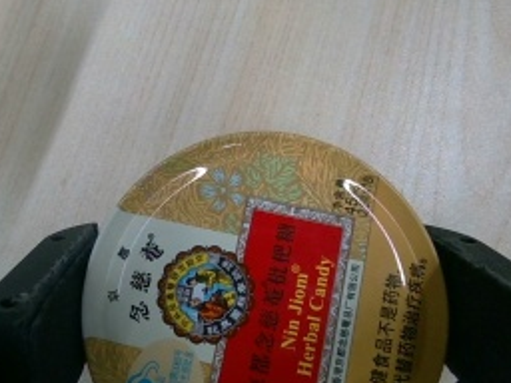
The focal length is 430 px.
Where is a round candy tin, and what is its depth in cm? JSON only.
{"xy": [266, 298], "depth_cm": 7.2}
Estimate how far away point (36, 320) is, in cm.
6.6
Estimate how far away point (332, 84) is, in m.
0.116
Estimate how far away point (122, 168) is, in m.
0.112
